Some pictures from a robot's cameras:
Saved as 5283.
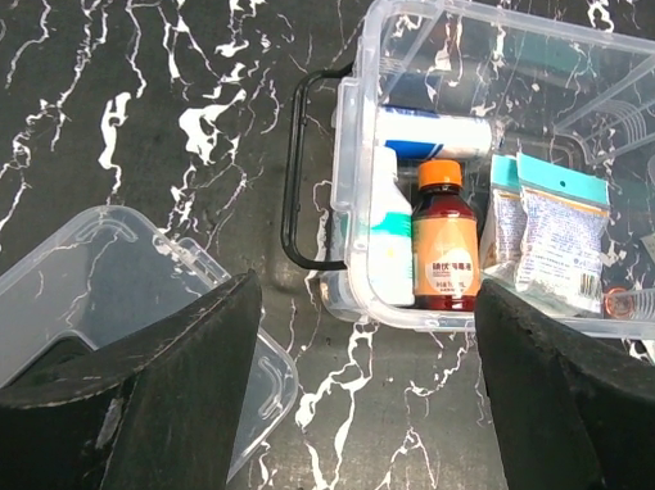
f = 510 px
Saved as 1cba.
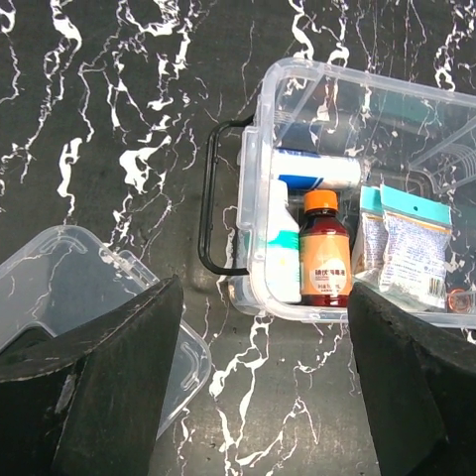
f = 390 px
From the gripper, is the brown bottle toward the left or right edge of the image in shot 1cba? right
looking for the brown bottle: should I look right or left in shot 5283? right
